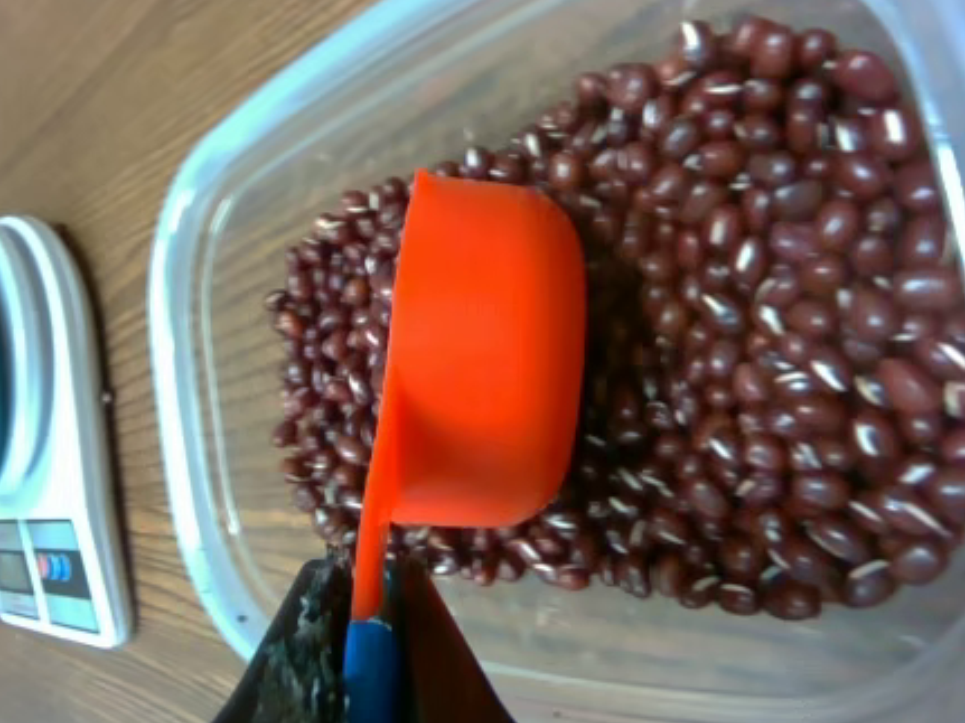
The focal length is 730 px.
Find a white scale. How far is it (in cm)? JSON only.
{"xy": [45, 515], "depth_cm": 35.6}
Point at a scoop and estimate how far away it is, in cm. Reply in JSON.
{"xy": [489, 294], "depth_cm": 10.8}
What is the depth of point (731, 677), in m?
0.15
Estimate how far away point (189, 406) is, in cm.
16.8
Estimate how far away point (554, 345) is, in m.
0.11
